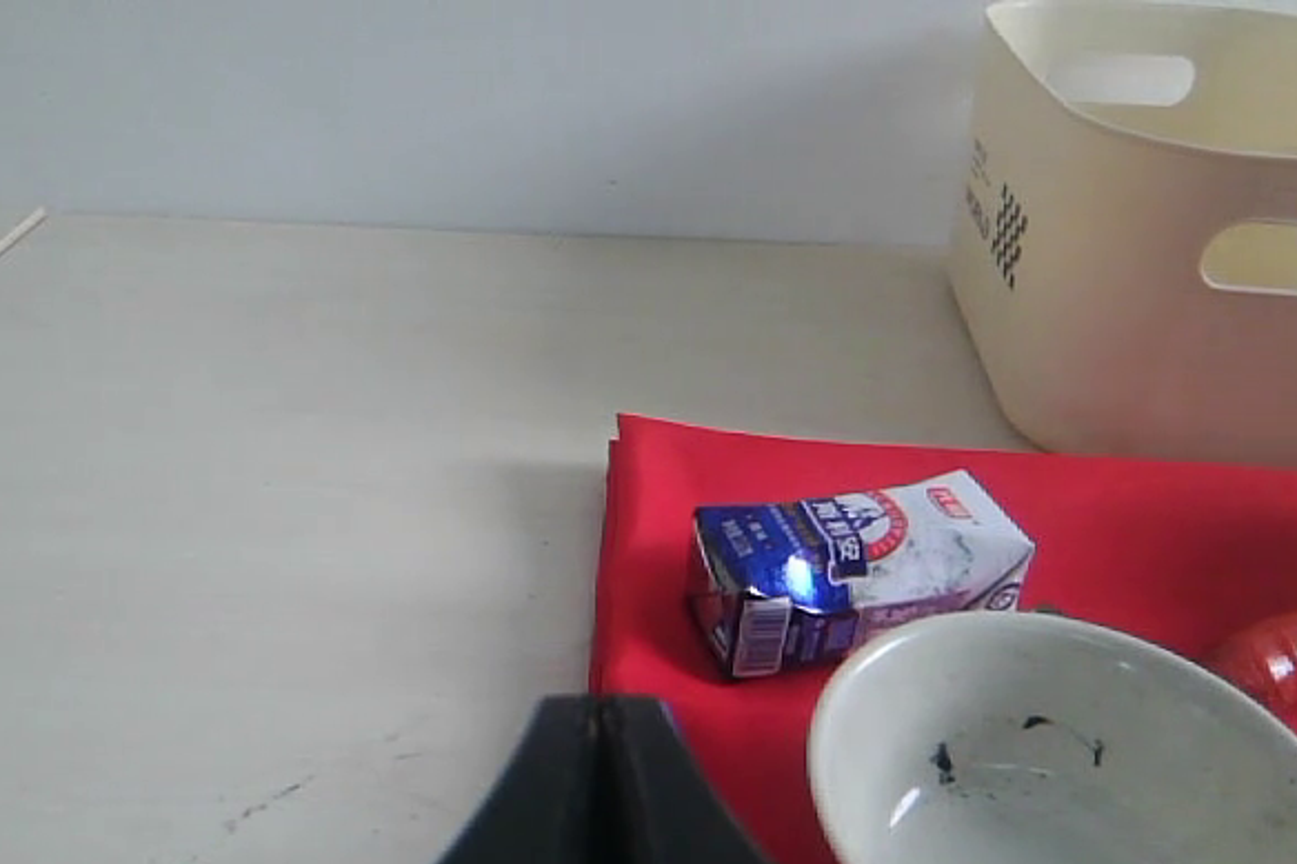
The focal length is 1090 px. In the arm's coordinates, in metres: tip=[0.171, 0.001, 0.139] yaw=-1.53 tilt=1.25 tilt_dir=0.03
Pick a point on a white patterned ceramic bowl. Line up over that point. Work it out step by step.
White patterned ceramic bowl: at (1069, 845)
Where the gripper would land: below the picture
Offset right in the picture ≈ 0.131 m
Offset up in the picture ≈ 0.102 m
Picture right, in the arm's axes = (cos(yaw), sin(yaw)) = (cos(-1.53), sin(-1.53)) = (0.041, -0.999)
Picture up, in the arm's axes = (-sin(yaw), cos(yaw)) = (0.999, 0.041)
Move = offset right × picture right + offset up × picture up = 0.131 × (0.041, -0.999) + 0.102 × (0.999, 0.041) = (0.107, -0.127) m
New position = tip + move = (0.171, 0.001) + (0.107, -0.127) = (0.278, -0.126) m
Distance to move = √(0.107² + (-0.127)²) = 0.166 m
Lined up before the move (within 0.02 m)? 0.166 ≥ 0.02, so no
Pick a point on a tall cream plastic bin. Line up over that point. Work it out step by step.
Tall cream plastic bin: at (1133, 245)
Where the gripper would land: below the picture
Offset right in the picture ≈ 0.199 m
Offset up in the picture ≈ 0.302 m
Picture right, in the arm's axes = (cos(yaw), sin(yaw)) = (cos(-1.53), sin(-1.53)) = (0.041, -0.999)
Picture up, in the arm's axes = (-sin(yaw), cos(yaw)) = (0.999, 0.041)
Move = offset right × picture right + offset up × picture up = 0.199 × (0.041, -0.999) + 0.302 × (0.999, 0.041) = (0.310, -0.186) m
New position = tip + move = (0.171, 0.001) + (0.310, -0.186) = (0.481, -0.185) m
Distance to move = √(0.310² + (-0.186)²) = 0.362 m
Lined up before the move (within 0.02 m)? 0.362 ≥ 0.02, so no
